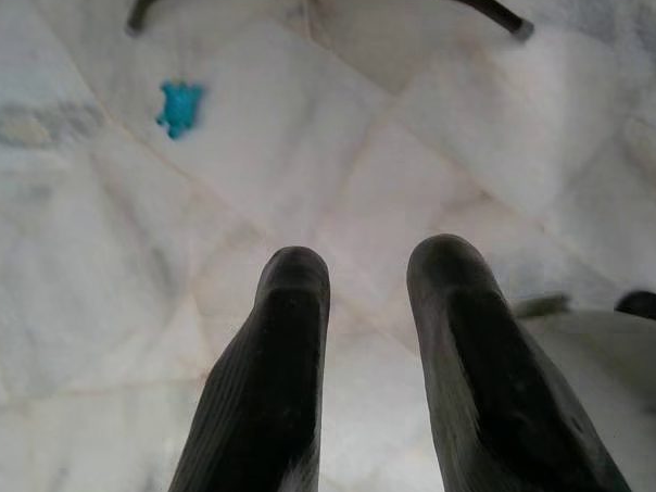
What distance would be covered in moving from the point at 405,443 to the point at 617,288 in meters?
0.365

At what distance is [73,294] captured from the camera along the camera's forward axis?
753 millimetres

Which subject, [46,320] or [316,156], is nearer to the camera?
[316,156]

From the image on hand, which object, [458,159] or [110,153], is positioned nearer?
[458,159]

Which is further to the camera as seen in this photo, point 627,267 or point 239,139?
point 239,139

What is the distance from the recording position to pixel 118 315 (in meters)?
0.729

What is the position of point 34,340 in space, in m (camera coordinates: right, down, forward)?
(-0.507, 0.163, 0.769)

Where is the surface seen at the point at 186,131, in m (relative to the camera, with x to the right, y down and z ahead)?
(-0.226, -0.182, 0.709)

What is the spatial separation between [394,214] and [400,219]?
11mm

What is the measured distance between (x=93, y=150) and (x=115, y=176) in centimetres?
6.5

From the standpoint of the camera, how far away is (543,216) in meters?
0.607

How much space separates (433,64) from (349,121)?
0.489 ft

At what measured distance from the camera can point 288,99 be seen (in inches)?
26.95

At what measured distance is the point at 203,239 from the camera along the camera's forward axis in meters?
0.701

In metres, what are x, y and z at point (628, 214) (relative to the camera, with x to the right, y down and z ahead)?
(0.408, -0.043, 0.586)

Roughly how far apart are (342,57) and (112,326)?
569 mm

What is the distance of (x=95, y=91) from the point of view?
762mm

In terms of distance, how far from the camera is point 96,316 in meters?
0.740

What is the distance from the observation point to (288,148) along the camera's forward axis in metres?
0.681

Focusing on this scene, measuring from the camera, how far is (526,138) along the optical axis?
61.6 cm

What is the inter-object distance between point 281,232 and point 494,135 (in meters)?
0.343
